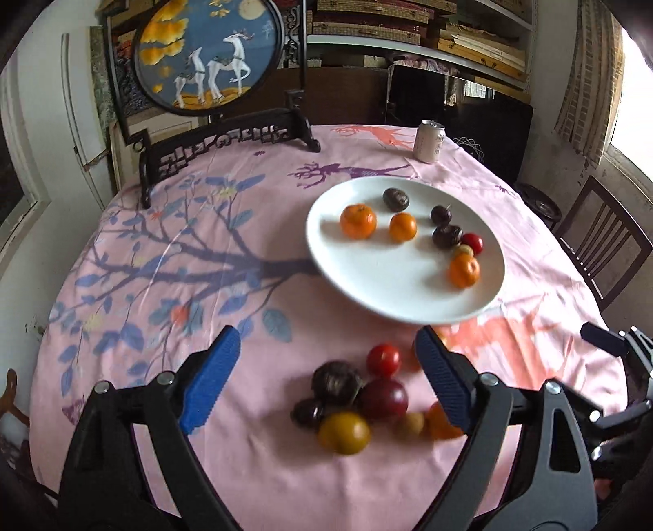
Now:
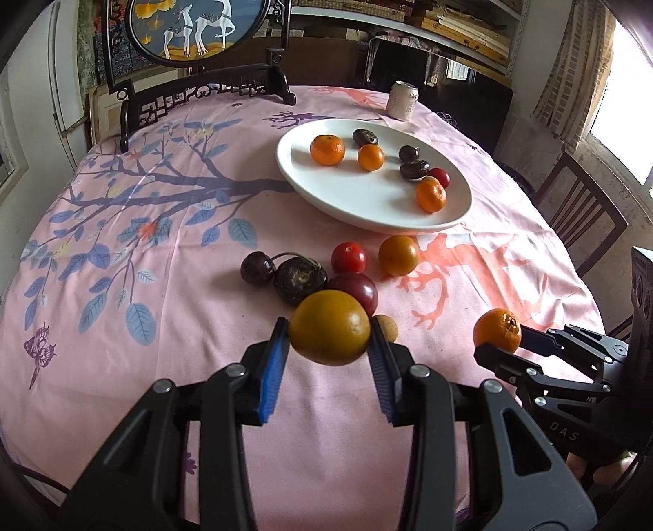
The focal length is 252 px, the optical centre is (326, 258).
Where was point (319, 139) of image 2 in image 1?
[349, 211]
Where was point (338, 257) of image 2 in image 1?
[373, 361]
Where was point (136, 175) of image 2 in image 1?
[160, 241]
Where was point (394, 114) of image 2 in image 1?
[421, 157]
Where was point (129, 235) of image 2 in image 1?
[161, 317]
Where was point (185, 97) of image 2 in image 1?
[205, 147]
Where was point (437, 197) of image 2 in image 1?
[471, 274]
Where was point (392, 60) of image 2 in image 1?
[411, 84]
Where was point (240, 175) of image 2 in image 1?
[269, 252]
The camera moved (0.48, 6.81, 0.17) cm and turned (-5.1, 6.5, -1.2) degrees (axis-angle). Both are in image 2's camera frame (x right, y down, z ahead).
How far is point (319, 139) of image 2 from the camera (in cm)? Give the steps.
Match in image 1: (349, 211)
Lens distortion: too large to triangulate
Depth by eye ≈ 29.1 cm
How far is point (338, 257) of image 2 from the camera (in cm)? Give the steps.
Match in image 1: (373, 361)
Lens distortion: too large to triangulate
Depth by eye ≈ 19.8 cm
